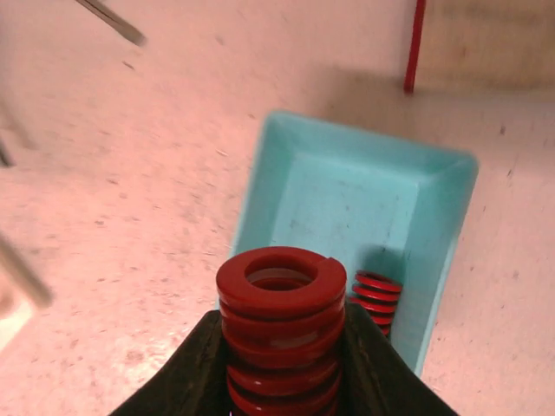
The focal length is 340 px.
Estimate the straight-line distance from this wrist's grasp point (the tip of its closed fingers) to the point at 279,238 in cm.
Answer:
14.7

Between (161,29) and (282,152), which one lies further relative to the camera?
(161,29)

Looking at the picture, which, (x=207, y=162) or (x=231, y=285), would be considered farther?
(x=207, y=162)

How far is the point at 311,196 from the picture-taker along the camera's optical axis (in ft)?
0.787

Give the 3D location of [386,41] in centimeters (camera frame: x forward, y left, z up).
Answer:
(23.8, -7.9, 11.8)

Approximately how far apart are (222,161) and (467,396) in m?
0.234

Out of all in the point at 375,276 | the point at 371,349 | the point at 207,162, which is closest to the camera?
the point at 371,349

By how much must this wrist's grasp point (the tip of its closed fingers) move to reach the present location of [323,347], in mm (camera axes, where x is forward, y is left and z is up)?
(-21, -10, 2)

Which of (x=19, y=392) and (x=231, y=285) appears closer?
(x=231, y=285)

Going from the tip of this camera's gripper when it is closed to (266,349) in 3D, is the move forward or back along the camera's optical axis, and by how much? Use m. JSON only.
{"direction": "back", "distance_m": 0.021}

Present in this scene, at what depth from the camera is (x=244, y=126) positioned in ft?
0.825

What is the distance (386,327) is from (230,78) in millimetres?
208

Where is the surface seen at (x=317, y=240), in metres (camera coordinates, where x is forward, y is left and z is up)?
(0.238, -0.030, -0.024)

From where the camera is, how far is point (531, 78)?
0.208 meters

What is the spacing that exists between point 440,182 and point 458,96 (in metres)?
0.068

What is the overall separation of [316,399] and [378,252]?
6.63 inches

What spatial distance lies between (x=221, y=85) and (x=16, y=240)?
0.211 metres

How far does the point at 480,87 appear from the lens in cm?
21.4

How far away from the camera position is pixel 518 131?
22.3 centimetres

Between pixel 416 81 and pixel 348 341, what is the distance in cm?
20.1

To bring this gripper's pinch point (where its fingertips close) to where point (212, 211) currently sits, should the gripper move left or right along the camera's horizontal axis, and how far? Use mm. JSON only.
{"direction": "left", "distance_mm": 47}

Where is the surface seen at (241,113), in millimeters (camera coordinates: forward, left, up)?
(252, 25, 70)

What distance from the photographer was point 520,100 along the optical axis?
0.224 m

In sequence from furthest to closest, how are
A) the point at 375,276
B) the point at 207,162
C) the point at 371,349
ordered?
the point at 207,162 > the point at 375,276 > the point at 371,349

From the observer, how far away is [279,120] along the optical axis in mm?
185

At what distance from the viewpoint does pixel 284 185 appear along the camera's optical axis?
242mm

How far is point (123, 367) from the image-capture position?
255mm
